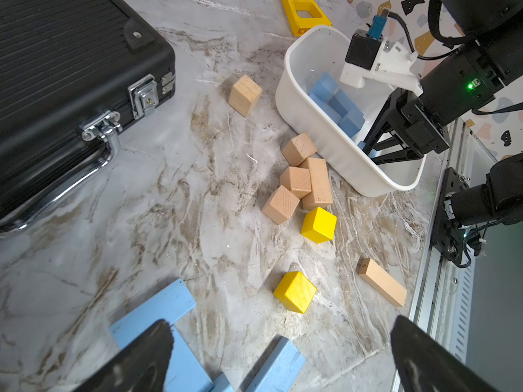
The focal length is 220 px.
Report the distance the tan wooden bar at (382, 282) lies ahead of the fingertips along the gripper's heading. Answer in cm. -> 16.0 cm.
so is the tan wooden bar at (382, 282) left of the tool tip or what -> No.
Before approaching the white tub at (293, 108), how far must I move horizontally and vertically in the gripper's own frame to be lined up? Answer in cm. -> 1.6 cm to the right, 6.2 cm up.
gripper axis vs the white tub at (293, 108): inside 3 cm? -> No.
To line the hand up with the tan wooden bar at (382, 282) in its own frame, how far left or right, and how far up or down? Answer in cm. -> 13.8 cm to the right, 13.7 cm down.
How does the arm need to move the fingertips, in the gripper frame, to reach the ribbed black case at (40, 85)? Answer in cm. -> 17.2 cm to the left, 8.8 cm up, 11.3 cm forward.
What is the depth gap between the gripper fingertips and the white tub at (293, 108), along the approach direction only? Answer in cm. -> 25.2 cm.
